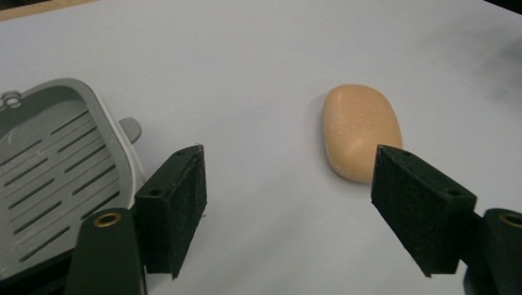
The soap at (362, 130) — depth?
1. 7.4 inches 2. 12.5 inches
1. 7.4 inches
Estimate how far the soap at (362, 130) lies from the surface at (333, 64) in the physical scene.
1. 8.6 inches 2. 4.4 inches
2. 4.4 inches
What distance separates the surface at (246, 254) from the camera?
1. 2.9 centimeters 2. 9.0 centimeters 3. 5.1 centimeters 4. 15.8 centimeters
4. 15.8 centimeters
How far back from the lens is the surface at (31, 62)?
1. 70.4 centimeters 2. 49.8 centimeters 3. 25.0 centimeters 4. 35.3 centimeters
3. 25.0 centimeters
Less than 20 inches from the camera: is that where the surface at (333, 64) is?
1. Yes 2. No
1. Yes
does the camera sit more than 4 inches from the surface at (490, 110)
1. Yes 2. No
1. Yes
